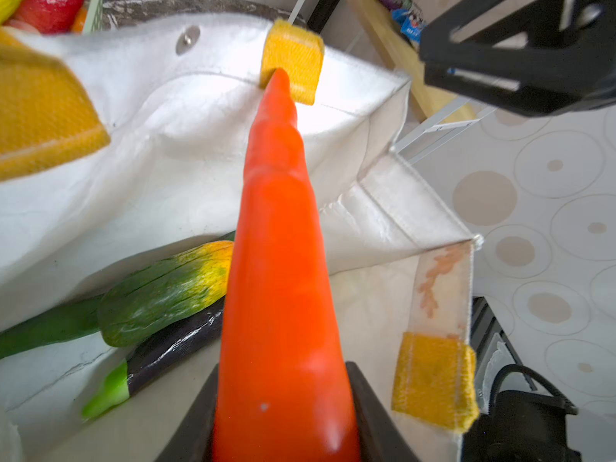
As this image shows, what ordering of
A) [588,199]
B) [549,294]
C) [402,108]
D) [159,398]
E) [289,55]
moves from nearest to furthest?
1. [289,55]
2. [402,108]
3. [159,398]
4. [588,199]
5. [549,294]

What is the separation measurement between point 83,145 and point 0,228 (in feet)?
0.122

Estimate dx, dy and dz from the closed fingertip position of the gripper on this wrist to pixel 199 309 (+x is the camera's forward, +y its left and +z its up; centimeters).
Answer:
(11.3, 8.1, -1.0)

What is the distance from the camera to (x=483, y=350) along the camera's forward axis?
0.518 meters

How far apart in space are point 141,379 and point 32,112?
0.198 m

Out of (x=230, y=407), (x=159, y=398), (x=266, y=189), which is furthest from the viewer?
(x=159, y=398)

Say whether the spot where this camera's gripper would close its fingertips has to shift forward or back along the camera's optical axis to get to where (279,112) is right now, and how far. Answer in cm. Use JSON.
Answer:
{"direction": "forward", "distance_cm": 2.3}

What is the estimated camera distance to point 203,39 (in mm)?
111

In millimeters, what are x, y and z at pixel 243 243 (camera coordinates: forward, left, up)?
(77, 20, -4)

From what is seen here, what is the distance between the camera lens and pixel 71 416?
175mm

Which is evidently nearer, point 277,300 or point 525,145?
point 277,300

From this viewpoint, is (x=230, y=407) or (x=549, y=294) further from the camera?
(x=549, y=294)

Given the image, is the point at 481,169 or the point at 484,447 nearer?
the point at 484,447

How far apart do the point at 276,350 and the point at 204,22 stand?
0.407 ft

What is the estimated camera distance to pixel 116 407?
185 mm

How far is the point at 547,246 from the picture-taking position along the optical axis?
506 millimetres

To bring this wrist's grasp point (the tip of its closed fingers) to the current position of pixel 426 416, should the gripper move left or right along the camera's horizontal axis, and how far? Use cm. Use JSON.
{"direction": "right", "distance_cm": 6.7}

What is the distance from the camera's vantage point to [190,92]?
124 mm

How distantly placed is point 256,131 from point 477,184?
1.874 feet

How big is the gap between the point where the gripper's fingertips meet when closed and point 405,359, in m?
0.087

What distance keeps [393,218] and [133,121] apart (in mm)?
151

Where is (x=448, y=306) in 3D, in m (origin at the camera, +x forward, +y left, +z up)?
(0.149, -0.076, -0.038)

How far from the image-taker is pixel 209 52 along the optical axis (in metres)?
0.118

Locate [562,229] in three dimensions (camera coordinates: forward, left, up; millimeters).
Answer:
(487, -433, 3)

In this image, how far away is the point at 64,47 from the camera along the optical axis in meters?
0.064

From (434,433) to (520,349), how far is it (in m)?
0.613

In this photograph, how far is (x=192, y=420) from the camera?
6.4 cm
